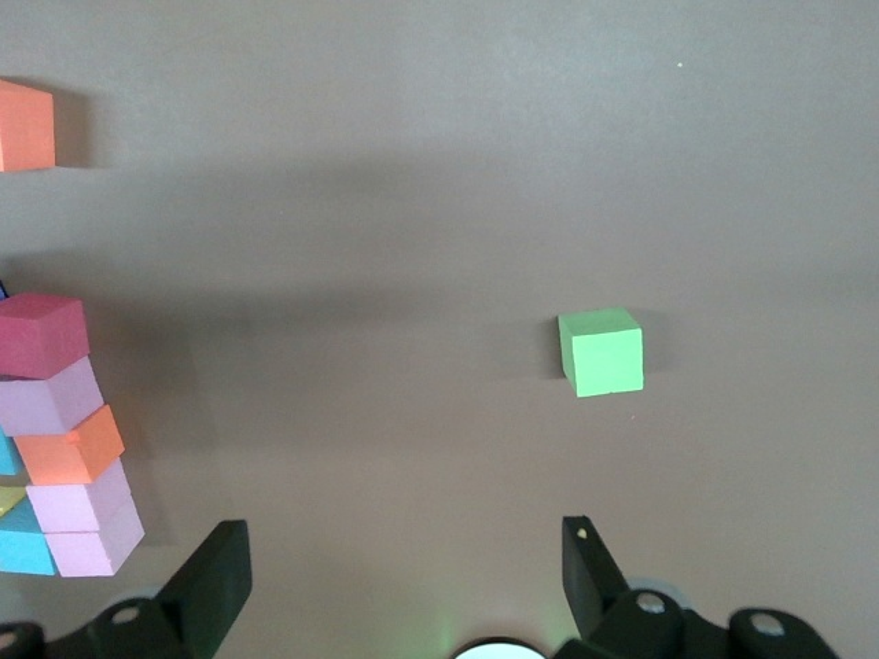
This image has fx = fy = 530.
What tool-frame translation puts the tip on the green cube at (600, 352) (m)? 0.150 meters to the right; 0.008 meters up; 0.296 meters forward
